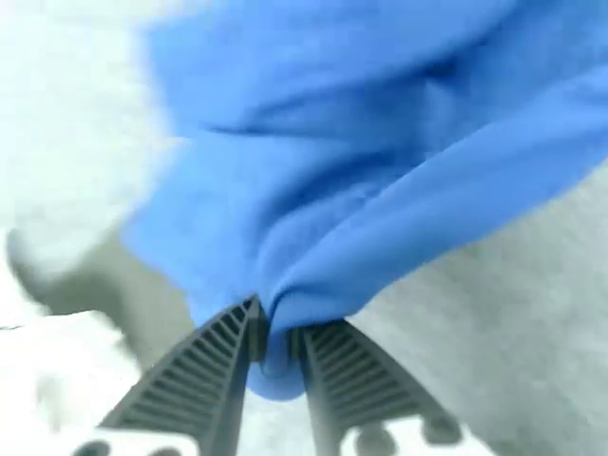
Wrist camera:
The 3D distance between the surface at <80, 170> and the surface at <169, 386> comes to 23 cm.
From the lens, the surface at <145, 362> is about 27 cm away.
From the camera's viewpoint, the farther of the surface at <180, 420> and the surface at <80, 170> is the surface at <80, 170>.
